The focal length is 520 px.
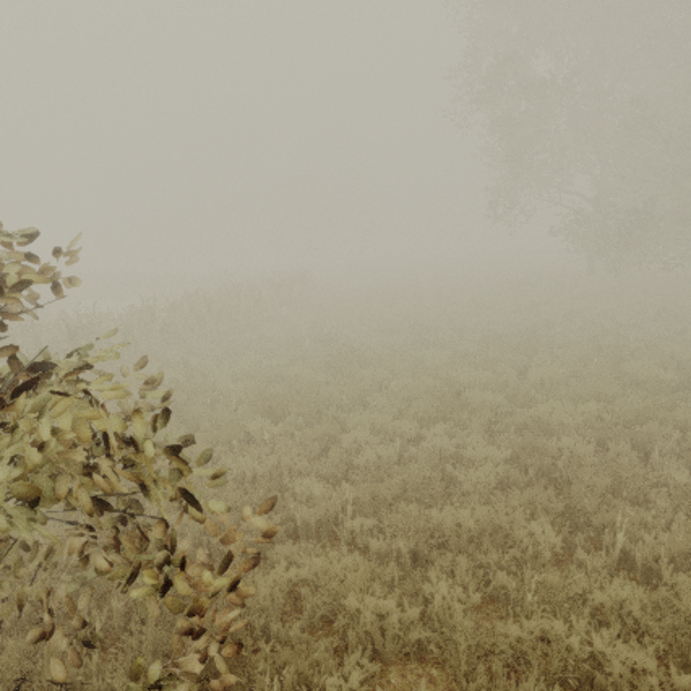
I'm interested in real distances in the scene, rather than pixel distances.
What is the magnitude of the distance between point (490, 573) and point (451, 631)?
0.80 m

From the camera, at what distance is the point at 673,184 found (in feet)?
72.0

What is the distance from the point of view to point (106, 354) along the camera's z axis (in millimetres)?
3297

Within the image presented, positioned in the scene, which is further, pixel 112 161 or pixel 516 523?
pixel 112 161

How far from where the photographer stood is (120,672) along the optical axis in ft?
12.6

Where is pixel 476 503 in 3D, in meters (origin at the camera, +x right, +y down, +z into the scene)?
(1.35, 1.67, 5.47)

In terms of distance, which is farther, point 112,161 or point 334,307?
point 112,161

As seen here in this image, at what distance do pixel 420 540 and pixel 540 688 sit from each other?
2.02 metres

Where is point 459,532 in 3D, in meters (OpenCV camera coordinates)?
(1.17, 1.94, 5.37)

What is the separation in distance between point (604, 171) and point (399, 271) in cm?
1800

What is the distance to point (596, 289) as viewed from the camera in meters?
24.2

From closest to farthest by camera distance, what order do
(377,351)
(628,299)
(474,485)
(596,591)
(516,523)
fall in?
(596,591)
(516,523)
(474,485)
(377,351)
(628,299)

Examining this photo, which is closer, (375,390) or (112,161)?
(375,390)

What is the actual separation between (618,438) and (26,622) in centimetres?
725

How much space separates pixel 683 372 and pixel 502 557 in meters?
8.21

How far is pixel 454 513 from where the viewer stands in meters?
5.36

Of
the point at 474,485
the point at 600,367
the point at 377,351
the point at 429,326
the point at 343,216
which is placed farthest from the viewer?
the point at 343,216

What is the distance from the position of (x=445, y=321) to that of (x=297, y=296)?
8658mm

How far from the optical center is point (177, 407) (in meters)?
10.1

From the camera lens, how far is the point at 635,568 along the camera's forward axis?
17.0 feet

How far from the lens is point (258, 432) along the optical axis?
8397mm

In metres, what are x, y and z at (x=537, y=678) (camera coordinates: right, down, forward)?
(1.38, 2.41, 3.75)
